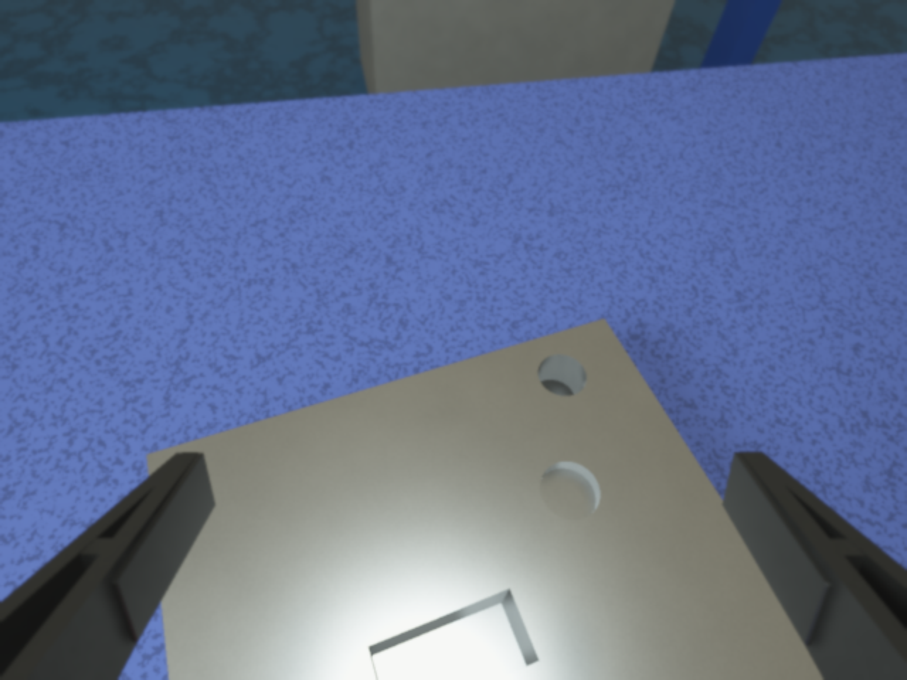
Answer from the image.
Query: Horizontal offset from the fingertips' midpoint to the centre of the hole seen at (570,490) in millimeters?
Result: 40
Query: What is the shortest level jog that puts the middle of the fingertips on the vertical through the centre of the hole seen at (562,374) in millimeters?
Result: 70
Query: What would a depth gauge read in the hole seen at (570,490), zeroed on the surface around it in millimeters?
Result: 5
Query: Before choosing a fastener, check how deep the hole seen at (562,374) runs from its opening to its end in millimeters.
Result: 16
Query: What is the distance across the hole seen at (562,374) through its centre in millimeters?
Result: 15
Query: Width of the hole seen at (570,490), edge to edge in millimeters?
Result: 17
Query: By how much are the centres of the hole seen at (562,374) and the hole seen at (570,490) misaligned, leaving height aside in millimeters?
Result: 37
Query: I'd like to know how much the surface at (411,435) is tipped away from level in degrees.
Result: 0
